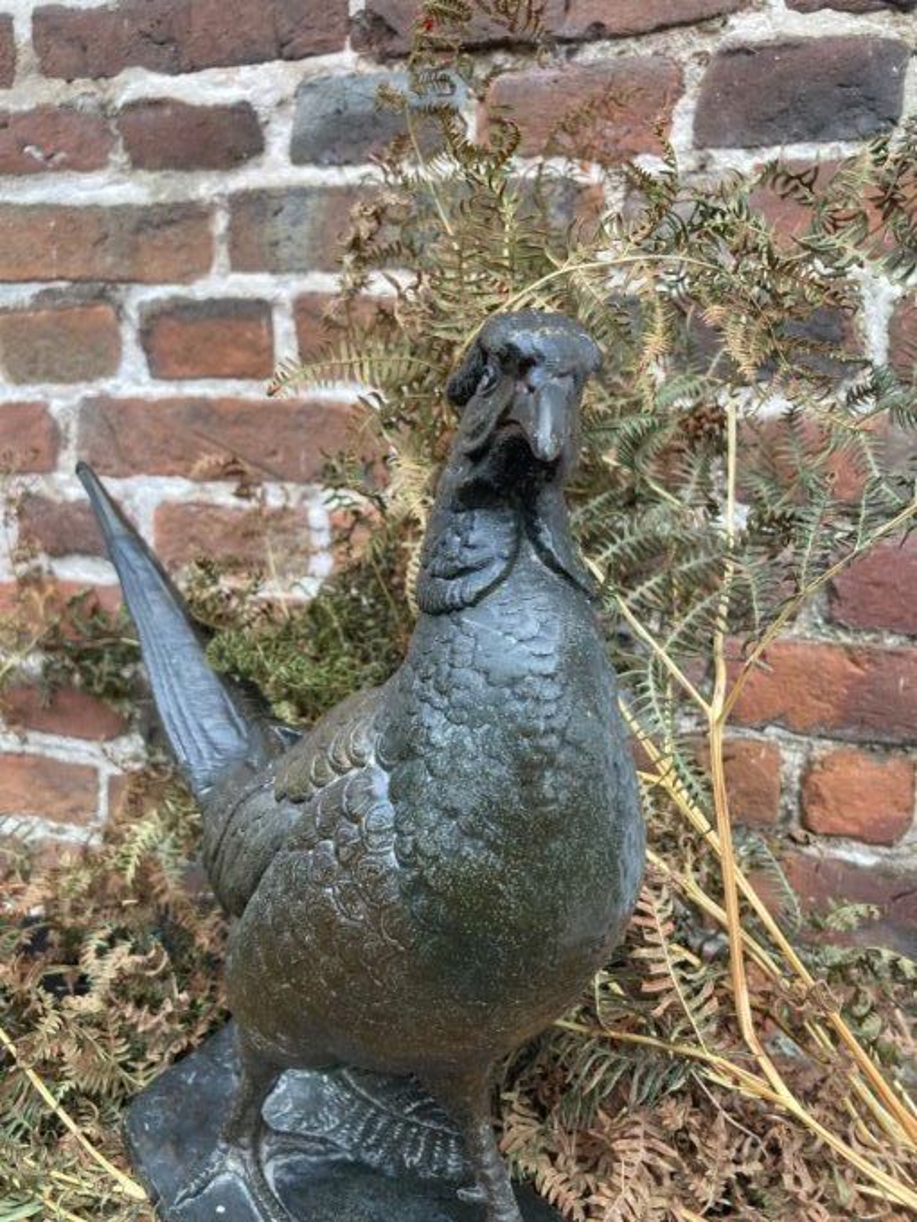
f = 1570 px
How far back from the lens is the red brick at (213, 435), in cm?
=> Approximately 121 cm
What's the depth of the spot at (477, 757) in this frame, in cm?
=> Approximately 73 cm
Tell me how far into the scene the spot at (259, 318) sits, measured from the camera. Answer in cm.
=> Approximately 117 cm
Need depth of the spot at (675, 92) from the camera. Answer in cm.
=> Approximately 104 cm
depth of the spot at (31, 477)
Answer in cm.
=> Approximately 127 cm
